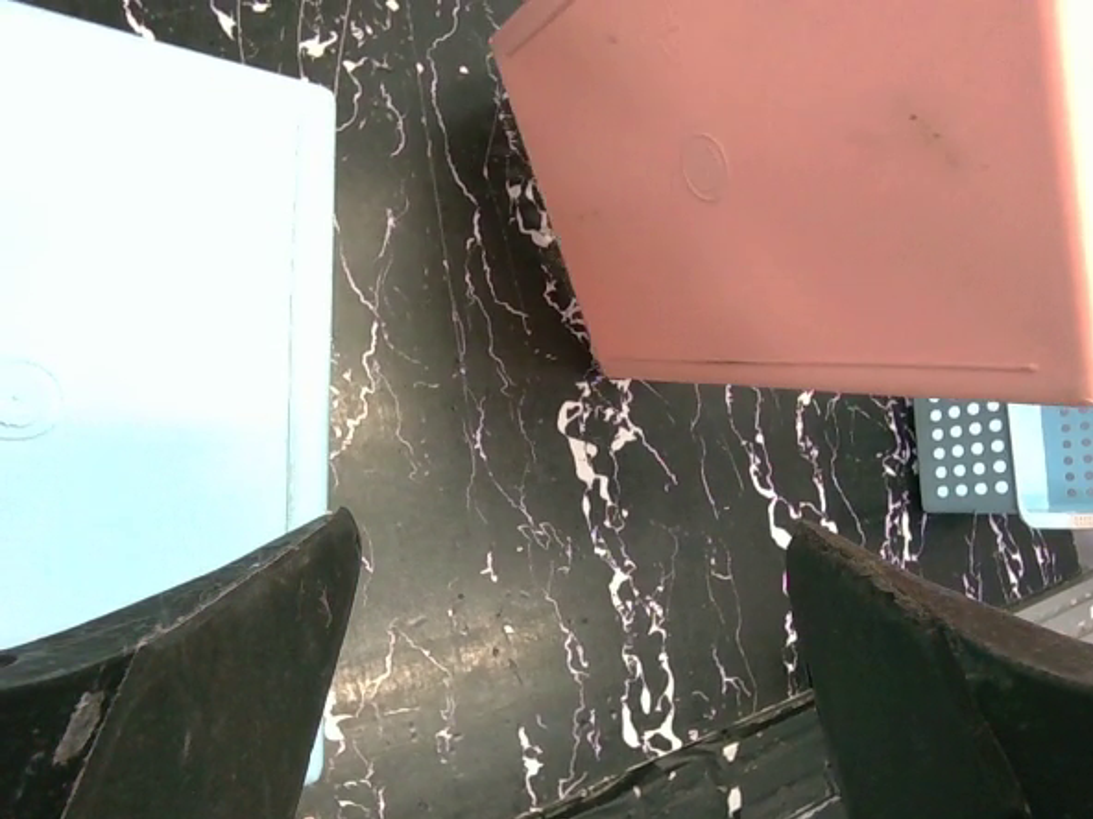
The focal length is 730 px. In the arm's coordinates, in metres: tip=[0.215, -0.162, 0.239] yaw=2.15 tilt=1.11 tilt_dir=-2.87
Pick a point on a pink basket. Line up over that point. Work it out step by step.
Pink basket: at (831, 194)
Where the gripper would land: (325, 550)
Error right in the image ≈ 0.106 m
Error up in the image ≈ 0.112 m
Image right, in the arm's axes = (cos(yaw), sin(yaw)) = (cos(2.15), sin(2.15)) = (-0.547, 0.837)
Image up, in the arm's axes = (-sin(yaw), cos(yaw)) = (-0.837, -0.547)
Move = error right × image right + error up × image up = 0.106 × (-0.547, 0.837) + 0.112 × (-0.837, -0.547) = (-0.152, 0.027) m
Target = tip + move = (0.215, -0.162) + (-0.152, 0.027) = (0.063, -0.135) m
Length of the move = √((-0.152)² + 0.027²) = 0.154 m
Lined up before the move (within 0.02 m)? 0.154 ≥ 0.02, so no
